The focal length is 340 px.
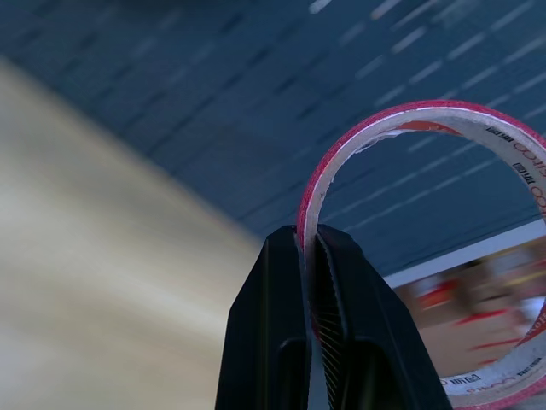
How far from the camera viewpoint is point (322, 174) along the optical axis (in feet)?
0.28

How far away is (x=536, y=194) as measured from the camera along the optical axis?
3.57 inches

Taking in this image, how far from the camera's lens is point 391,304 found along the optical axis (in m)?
0.07

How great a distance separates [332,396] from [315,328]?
1.5 cm

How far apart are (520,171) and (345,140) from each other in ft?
0.16

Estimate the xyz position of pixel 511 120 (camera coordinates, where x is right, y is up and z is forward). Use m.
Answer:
(0.060, 0.021, 0.081)

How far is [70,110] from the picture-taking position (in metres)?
0.24

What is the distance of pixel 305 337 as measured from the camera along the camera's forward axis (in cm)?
5.8

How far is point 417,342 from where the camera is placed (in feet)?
0.20

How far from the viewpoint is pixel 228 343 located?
60 millimetres

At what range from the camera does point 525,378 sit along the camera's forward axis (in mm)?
82

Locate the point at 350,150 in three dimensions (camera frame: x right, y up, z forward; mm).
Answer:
(21, 14, 85)

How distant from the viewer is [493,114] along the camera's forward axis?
0.266 feet

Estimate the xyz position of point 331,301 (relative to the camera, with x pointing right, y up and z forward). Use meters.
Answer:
(0.013, -0.020, 0.067)

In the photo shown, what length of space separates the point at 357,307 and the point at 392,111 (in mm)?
49
